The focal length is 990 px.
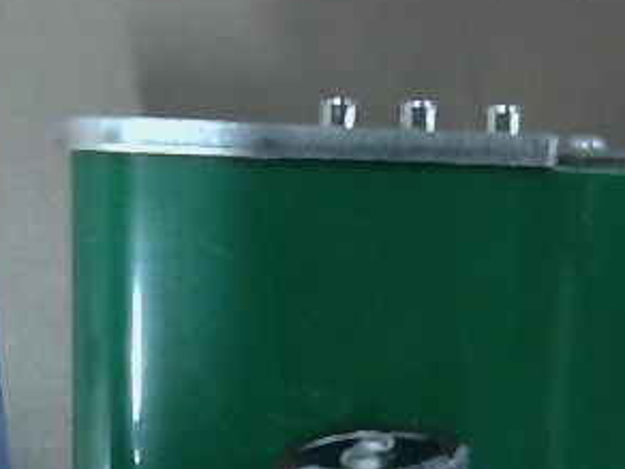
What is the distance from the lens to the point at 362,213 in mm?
167

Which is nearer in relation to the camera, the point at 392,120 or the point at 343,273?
the point at 343,273

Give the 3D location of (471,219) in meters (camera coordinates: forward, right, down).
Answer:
(0.169, 0.027, -0.002)

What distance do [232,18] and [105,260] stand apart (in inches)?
3.42

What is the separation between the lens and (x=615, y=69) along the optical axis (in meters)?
0.243

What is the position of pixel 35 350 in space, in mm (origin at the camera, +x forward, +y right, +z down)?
(230, -65, 27)

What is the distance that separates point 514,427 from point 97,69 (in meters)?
0.123

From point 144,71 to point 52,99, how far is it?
0.071ft

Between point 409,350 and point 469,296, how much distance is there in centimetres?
1.4

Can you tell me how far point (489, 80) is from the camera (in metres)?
0.239

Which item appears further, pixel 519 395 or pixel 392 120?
pixel 392 120

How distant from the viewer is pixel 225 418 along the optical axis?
166 millimetres

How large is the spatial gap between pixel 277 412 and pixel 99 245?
0.041 meters

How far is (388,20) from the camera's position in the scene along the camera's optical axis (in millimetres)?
235

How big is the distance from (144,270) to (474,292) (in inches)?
2.21

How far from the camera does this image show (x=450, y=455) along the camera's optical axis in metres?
0.162

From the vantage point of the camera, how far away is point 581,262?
17.4 centimetres

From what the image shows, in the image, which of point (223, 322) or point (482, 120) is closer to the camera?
point (223, 322)

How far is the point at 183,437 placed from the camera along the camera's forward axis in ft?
0.542

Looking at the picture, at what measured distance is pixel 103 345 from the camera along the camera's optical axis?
0.538ft

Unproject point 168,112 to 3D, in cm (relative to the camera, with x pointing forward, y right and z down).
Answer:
(23.1, -3.3, -2.8)
